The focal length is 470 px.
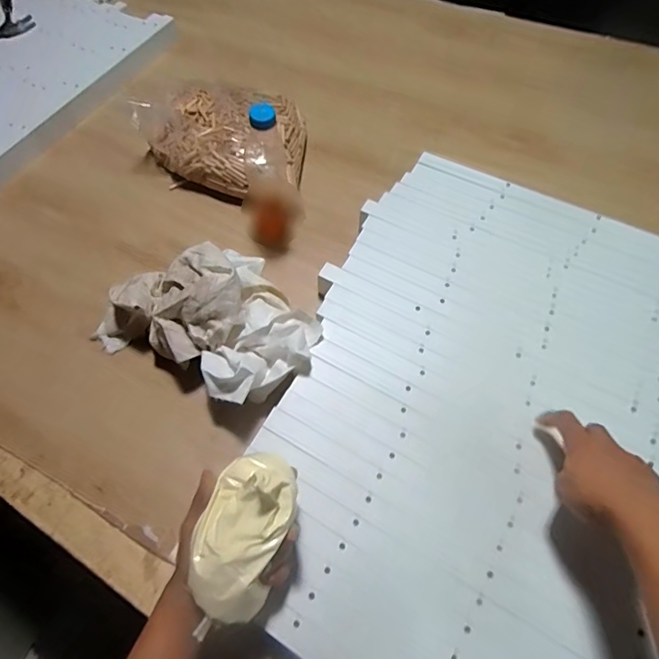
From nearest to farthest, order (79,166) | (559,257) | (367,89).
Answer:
(559,257) → (79,166) → (367,89)

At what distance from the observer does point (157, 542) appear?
528 millimetres

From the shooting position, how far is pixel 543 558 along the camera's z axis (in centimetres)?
48.8

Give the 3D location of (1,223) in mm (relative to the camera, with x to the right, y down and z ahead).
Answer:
(-519, -168, 695)

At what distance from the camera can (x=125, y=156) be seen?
2.495ft

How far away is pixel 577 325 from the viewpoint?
596mm

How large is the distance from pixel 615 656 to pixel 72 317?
2.331 feet

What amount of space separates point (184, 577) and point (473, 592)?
10.49 inches

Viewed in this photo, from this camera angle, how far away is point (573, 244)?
646mm

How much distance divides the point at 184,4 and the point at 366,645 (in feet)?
4.209

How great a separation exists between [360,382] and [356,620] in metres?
0.229

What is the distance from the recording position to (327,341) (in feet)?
1.905

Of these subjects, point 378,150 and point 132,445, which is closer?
point 132,445

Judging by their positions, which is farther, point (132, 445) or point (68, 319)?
point (68, 319)

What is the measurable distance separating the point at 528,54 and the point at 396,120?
0.325 metres

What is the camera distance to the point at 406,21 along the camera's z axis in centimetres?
94.5

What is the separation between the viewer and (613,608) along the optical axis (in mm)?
464

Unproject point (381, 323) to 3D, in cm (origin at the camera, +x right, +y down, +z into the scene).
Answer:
(6.5, -1.0, 60.1)

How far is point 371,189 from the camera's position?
2.572 ft

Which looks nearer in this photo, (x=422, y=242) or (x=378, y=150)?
(x=422, y=242)

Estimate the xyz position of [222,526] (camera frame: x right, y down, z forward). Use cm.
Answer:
(-9.3, 16.7, 41.5)

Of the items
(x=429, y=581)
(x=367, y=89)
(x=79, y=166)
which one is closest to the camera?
(x=429, y=581)

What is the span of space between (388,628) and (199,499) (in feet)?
0.693
